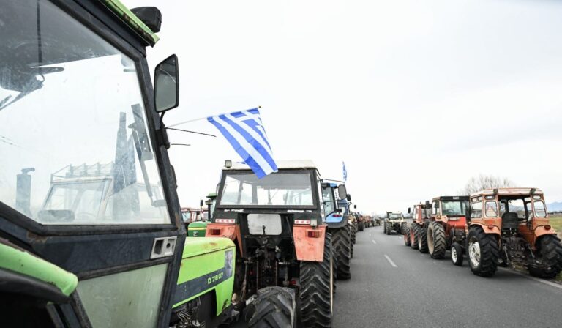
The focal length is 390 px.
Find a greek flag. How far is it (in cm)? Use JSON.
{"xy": [247, 139], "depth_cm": 402.3}
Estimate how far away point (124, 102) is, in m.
2.186
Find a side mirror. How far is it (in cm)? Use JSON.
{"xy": [167, 84], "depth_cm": 227.9}
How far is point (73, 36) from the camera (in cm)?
198.4
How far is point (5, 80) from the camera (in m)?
1.754
